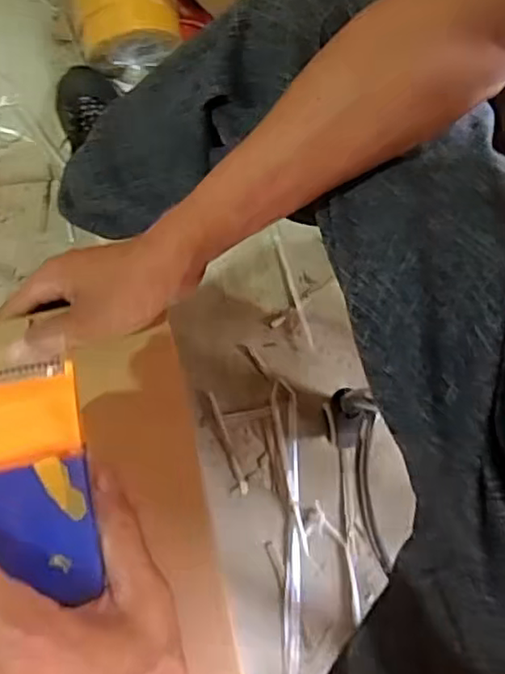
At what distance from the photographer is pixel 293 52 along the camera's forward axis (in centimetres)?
42.0

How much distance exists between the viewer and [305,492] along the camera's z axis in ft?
2.583

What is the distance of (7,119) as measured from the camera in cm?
81.3

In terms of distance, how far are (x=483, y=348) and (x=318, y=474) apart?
39.8cm

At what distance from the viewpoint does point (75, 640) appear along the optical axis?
27.6cm

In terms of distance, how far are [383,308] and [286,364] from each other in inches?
13.93

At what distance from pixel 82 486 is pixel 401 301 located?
25.5cm

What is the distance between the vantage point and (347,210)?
1.502 feet

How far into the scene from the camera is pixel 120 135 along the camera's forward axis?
2.076ft

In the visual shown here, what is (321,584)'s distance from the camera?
767 mm

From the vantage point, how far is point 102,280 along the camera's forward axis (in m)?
0.420

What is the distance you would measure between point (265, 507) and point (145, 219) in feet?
1.233

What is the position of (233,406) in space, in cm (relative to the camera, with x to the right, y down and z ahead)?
(-2.7, 7.2, 79.1)

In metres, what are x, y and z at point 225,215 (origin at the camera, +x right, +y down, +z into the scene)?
(-0.018, -0.080, 0.405)

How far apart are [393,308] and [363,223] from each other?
2.43 inches

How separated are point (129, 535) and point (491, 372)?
23.5 centimetres

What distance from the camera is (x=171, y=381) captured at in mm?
457

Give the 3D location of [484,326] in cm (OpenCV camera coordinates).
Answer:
(14.1, -1.2, 42.2)
